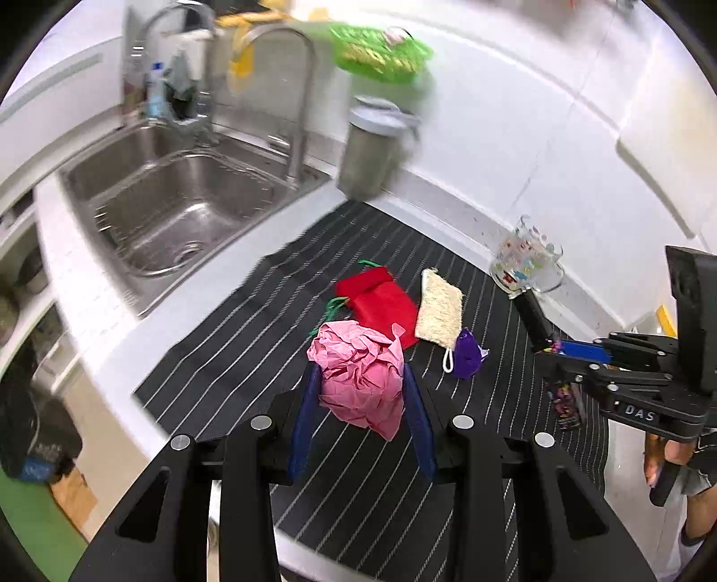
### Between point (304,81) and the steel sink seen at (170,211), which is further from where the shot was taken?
the steel sink seen at (170,211)

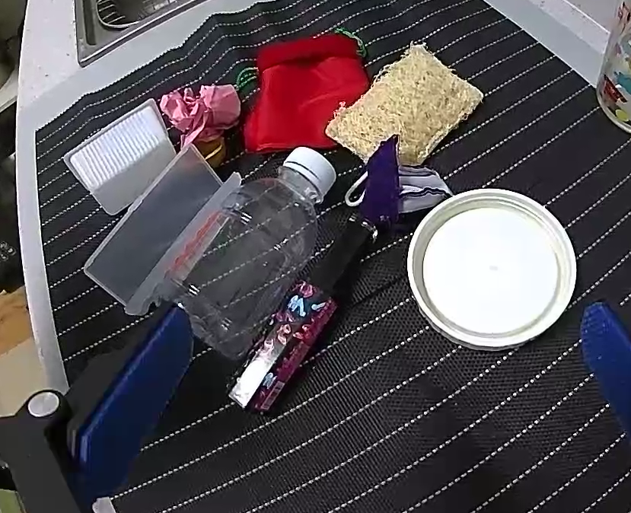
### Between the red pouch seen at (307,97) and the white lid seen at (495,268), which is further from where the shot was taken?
the red pouch

